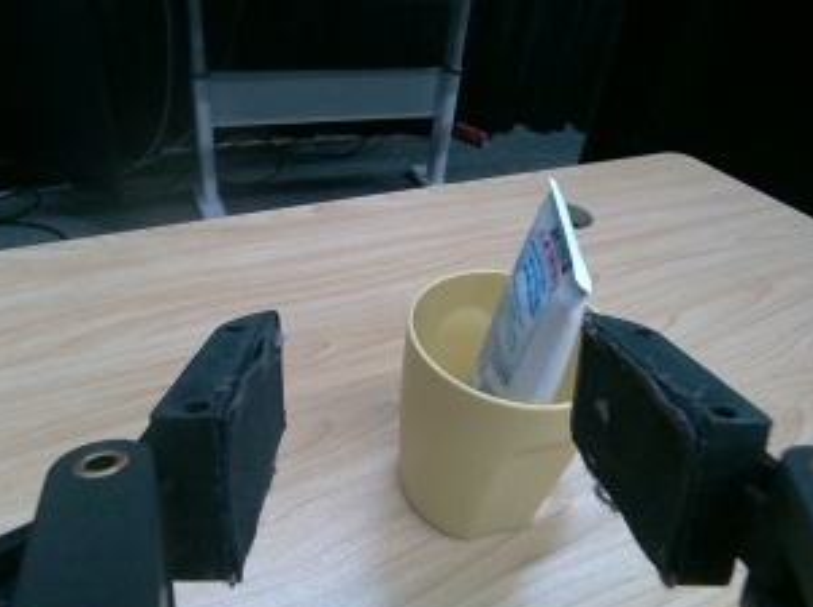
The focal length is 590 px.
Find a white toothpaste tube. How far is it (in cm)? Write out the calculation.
Location: (530, 341)
Endpoints: (510, 398), (569, 221)
Size in pixels = √((569 - 510)² + (398 - 221)²) = 187 px
True size ≈ 6.4 cm
Distance = focal length · true size / size in pixels = 590 · 6.4 / 187 = 20.2 cm
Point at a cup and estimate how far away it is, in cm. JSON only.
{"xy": [484, 446], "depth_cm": 22.2}
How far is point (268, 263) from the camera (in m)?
0.434
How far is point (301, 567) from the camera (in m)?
0.258
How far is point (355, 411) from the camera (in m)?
0.330
